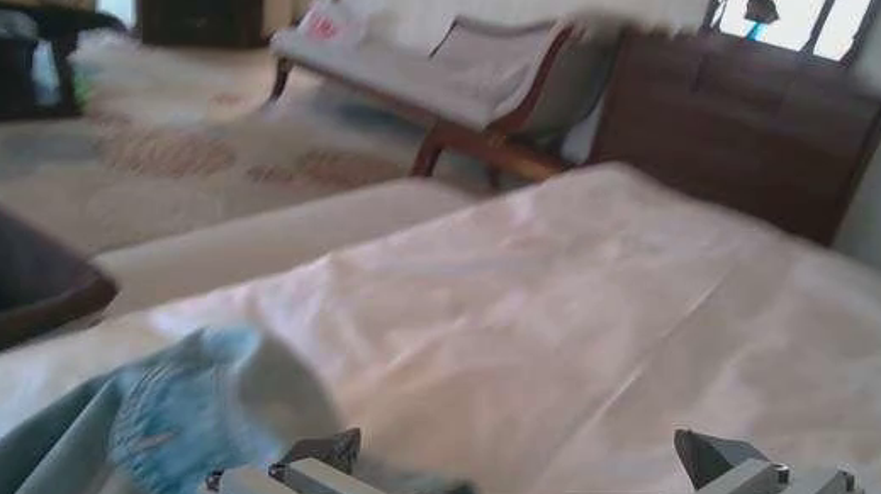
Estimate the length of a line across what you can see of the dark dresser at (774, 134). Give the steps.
Physical span ≈ 112.1 cm
Opposite edges: (614, 78), (865, 167)
Span in the image = √((865 - 614)² + (167 - 78)²) = 266 px
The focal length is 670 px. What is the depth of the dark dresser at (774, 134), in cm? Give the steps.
Distance from the camera = focal length × physical span / span in the image = 670 × 112.1 / 266 = 282.4 cm
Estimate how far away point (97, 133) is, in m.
2.831
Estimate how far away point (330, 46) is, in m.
3.591
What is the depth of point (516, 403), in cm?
71.1
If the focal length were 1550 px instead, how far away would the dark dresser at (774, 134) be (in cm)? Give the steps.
Distance from the camera = focal length × physical span / span in the image = 1550 × 112.1 / 266 = 653.2 cm
